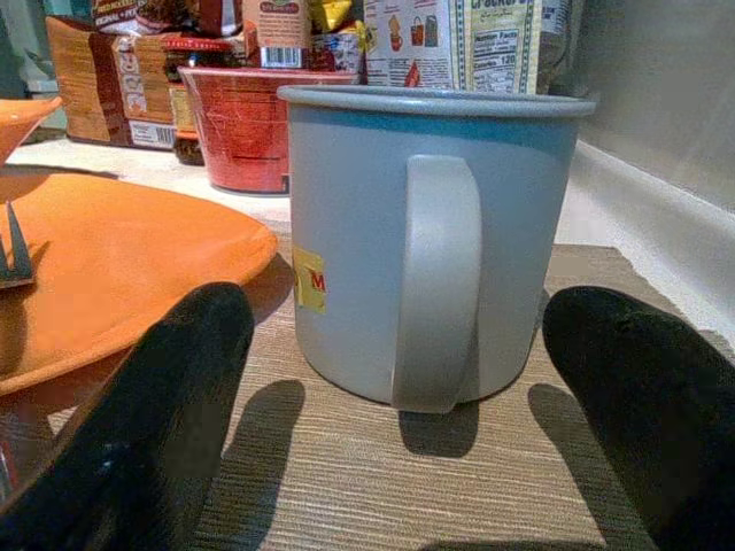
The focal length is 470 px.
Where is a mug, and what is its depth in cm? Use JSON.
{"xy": [427, 192], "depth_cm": 8.4}
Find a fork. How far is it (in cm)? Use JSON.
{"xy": [16, 276], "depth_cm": 17.0}
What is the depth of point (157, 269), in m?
0.18
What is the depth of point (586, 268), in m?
0.22
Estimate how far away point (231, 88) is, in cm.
29.3
